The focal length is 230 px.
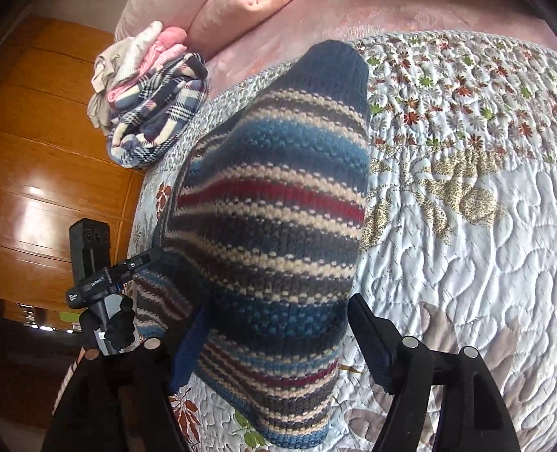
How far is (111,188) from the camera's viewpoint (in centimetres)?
126.4

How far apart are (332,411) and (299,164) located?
0.173 meters

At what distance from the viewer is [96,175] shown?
3.874 feet

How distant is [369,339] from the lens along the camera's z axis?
84mm

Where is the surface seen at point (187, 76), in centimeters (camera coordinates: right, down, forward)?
(-19.8, -33.1, 39.2)

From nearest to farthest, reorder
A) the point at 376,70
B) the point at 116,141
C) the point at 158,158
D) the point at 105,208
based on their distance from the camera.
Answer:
the point at 376,70 → the point at 116,141 → the point at 158,158 → the point at 105,208

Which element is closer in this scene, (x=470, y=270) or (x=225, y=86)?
(x=470, y=270)

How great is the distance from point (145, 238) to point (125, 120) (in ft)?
0.901

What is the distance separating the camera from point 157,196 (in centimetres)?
42.1

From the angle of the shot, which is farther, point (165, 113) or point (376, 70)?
point (165, 113)

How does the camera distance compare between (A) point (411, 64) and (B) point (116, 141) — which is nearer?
(A) point (411, 64)

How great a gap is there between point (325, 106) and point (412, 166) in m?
0.076

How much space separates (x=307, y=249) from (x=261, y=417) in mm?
107

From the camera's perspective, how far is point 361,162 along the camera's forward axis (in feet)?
0.387

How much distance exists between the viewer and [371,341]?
0.082 meters

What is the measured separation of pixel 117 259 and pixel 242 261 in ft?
5.308

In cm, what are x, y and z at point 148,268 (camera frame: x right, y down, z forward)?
(-14.9, 4.7, 22.8)

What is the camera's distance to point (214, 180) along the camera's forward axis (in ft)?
0.426

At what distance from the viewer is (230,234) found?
0.111 metres

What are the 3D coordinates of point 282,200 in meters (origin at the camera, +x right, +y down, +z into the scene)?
(0.002, -0.012, 0.104)

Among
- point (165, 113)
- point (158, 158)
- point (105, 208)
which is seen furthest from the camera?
point (105, 208)

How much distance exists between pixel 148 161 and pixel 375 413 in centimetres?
54.8

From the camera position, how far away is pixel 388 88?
0.149 m
